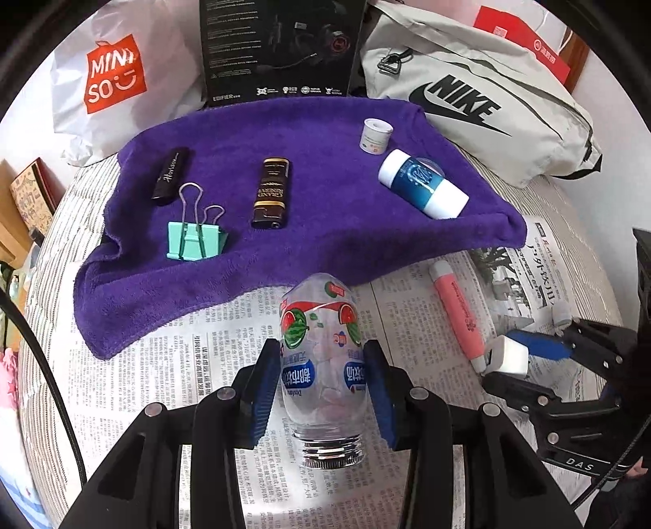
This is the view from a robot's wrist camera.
Does the camera see the mint binder clip @ (195, 239) from a shorter distance than the tape roll @ (375, 136)?
yep
So how far away from us is the white Nike bag @ (480, 97) in this picture? Tell me briefly.
It's 20.2 centimeters away.
distance camera the brown lighter @ (271, 193)
Tell me briefly.
That's 17.9 centimeters.
In terms of distance from the camera, does the spot at pixel (402, 138) exceed the newspaper @ (163, 386)?
yep
Does the spot at pixel (354, 114) lie farther from the camera than the black stick @ (171, 172)?
yep
What's the distance from my viewpoint to the blue-white bottle @ (422, 183)? Tell me briefly.
It's roughly 17.6 centimeters from the lens.
What's the z-distance of the spot at pixel (147, 129) from the camera? Tell me briefly.
Roughly 18.7 centimeters.
Please compare the spot at pixel (376, 450) and the spot at pixel (422, 119) and say which is nearer to the camera. Tell me briefly.
The spot at pixel (376, 450), I think.
